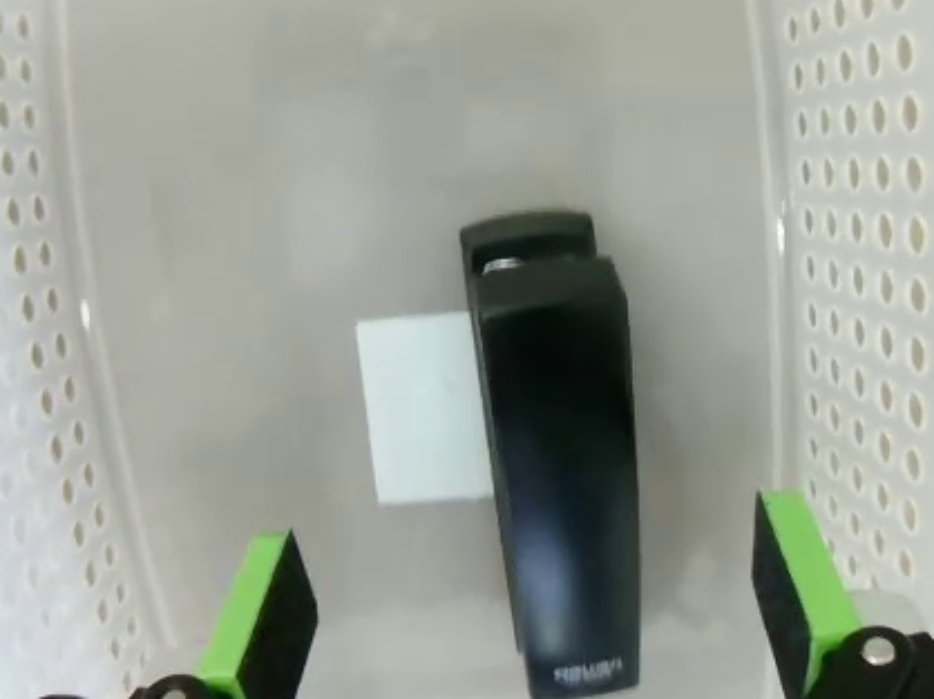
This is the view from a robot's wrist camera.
Find the true width of the stapler at x=553, y=456.
~0.029 m
Camera distance of the stapler at x=553, y=456?
~0.154 m
